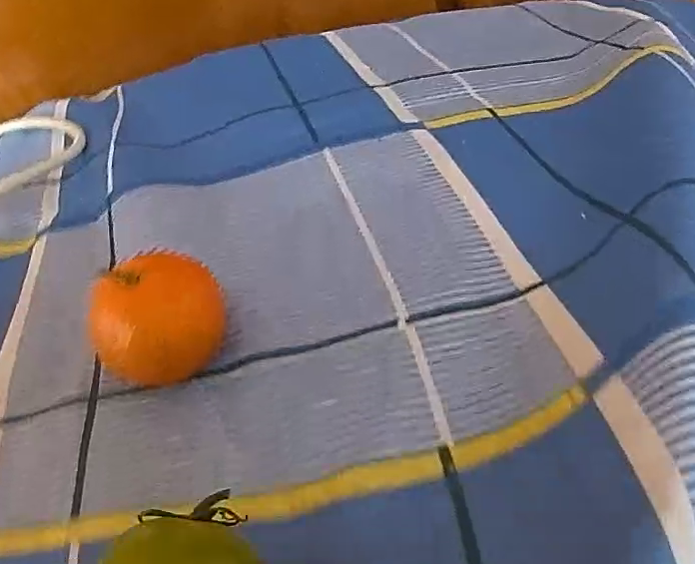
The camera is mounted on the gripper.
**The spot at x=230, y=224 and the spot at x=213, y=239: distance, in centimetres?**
Approximately 1.0 cm

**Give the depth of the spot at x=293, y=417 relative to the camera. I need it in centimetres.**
Approximately 15.6 cm

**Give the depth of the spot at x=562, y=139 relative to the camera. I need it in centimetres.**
Approximately 24.1 cm

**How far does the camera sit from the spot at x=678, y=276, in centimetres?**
Approximately 13.8 cm

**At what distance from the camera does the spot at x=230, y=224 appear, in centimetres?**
Approximately 22.9 cm

